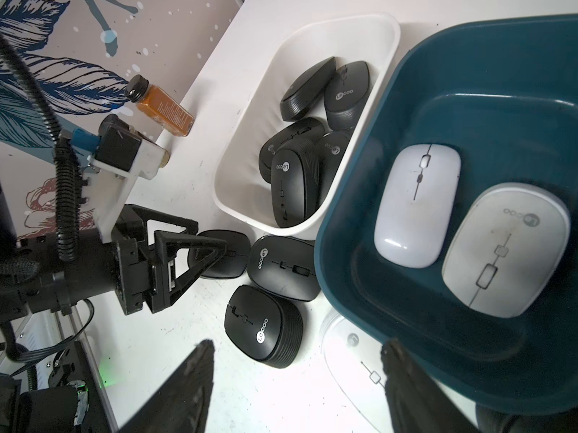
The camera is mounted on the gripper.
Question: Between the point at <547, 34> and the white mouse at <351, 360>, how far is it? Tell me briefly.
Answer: 27.3 cm

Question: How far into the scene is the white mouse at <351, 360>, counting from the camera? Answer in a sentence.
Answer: Its depth is about 18.9 cm.

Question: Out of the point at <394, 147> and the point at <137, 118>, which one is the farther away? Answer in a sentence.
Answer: It would be the point at <137, 118>.

